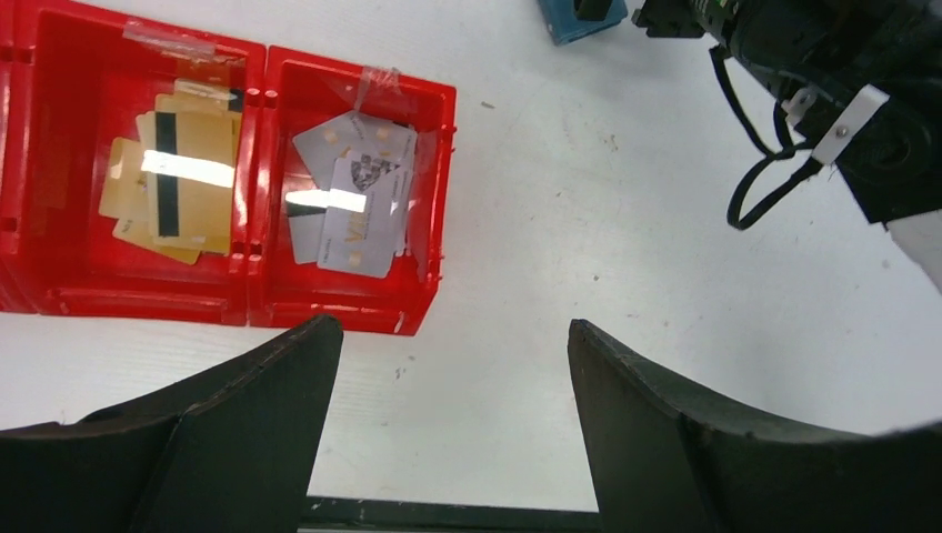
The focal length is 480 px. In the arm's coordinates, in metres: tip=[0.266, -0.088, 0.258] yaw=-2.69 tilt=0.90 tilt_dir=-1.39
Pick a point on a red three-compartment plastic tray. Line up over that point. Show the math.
Red three-compartment plastic tray: pixel (144, 302)
Where the gripper would land: (365, 284)
Offset right in the image ≈ -0.143 m
Offset up in the image ≈ -0.008 m
Image right, in the arm's axes = (cos(yaw), sin(yaw)) = (cos(-2.69), sin(-2.69)) = (-0.900, -0.436)
Image up, in the arm's axes = (-sin(yaw), cos(yaw)) = (0.436, -0.900)
Move = offset right × image right + offset up × image up = -0.143 × (-0.900, -0.436) + (-0.008) × (0.436, -0.900) = (0.125, 0.070) m
Goal = tip + move = (0.266, -0.088) + (0.125, 0.070) = (0.391, -0.018) m
Distance to move = √(0.125² + 0.070²) = 0.143 m
Lined up to begin with (within 0.02 m)? 0.143 ≥ 0.02, so no
